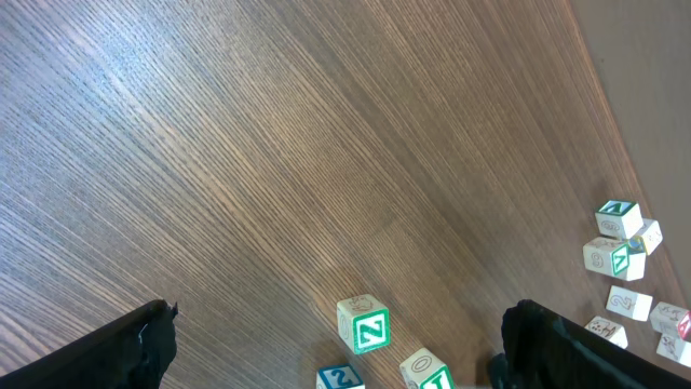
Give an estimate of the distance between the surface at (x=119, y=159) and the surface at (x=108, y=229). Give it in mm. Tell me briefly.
It comes to 43 mm.
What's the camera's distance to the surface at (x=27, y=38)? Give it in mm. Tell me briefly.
188 mm, roughly.
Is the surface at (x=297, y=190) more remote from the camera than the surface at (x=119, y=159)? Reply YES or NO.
YES
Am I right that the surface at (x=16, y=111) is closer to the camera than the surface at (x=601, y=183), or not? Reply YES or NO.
YES
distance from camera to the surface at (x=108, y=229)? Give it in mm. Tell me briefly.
It's roughly 212 mm from the lens.
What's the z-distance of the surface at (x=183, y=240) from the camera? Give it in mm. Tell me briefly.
It's roughly 229 mm from the lens.
